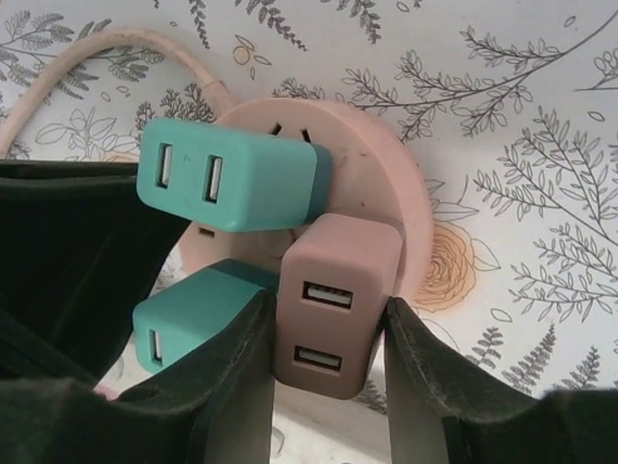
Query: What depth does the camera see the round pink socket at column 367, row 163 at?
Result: Roughly 0.160 metres.
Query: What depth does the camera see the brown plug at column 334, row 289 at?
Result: Roughly 0.123 metres.
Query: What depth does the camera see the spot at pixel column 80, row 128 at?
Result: Roughly 0.244 metres.
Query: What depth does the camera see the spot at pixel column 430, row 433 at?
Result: Roughly 0.071 metres.
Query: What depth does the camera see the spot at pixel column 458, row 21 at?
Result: Roughly 0.177 metres.
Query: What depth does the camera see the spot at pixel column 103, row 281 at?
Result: Roughly 0.158 metres.
